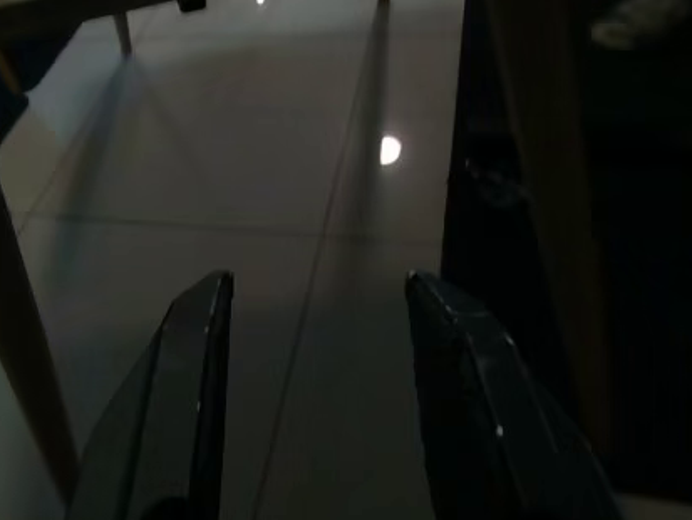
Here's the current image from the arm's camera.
(1) Is the spot at <322, 218> located more distant from the camera compared to the spot at <178, 442>?
Solution: yes
(2) Work out how far the spot at <332, 279> is from the camera's viewpoint. In centimetres, please.
Solution: 112.6 centimeters
(3) Tell me if the spot at <352, 245> is beyond 200 centimeters from the camera.
Solution: no
(4) How far off is the spot at <7, 363> from whoever took this picture (centimetres)?
Solution: 64.4 centimeters
(5) In the actual world, the spot at <206, 292> is how far from the spot at <332, 279> (centimetres)?
Solution: 103.0 centimeters
(6) Distance from the spot at <526, 146> to the spot at <7, 363> (centimetres)?
Solution: 53.0 centimeters
(7) Tell which is farther away: the spot at <206, 292> or the spot at <526, 146>.
Solution: the spot at <526, 146>
